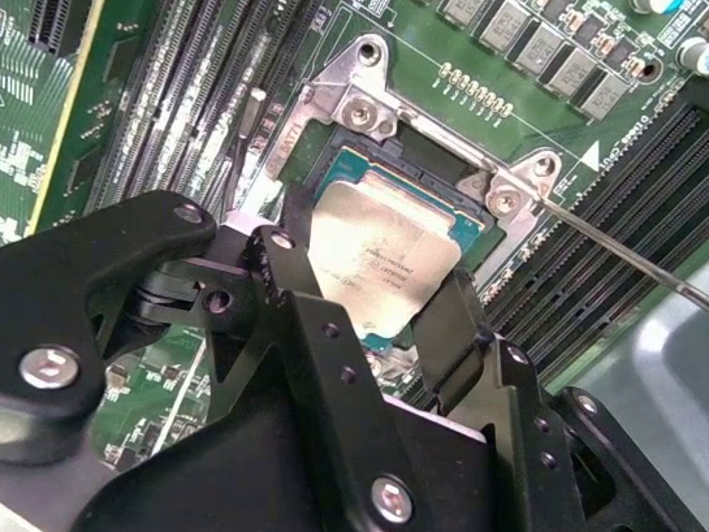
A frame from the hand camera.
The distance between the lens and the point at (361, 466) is 62 millimeters.
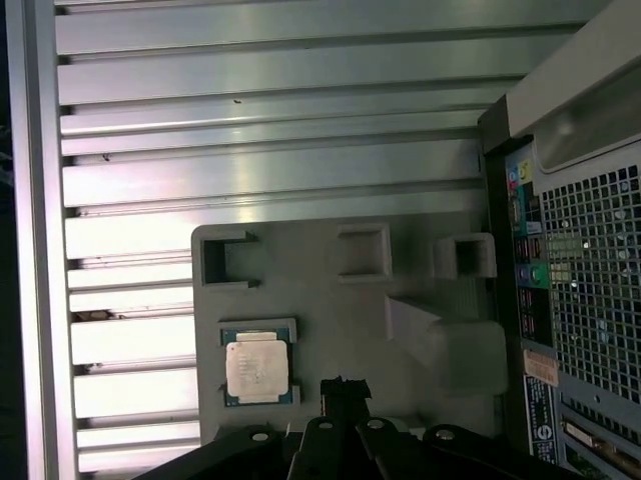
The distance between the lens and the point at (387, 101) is 306 millimeters.
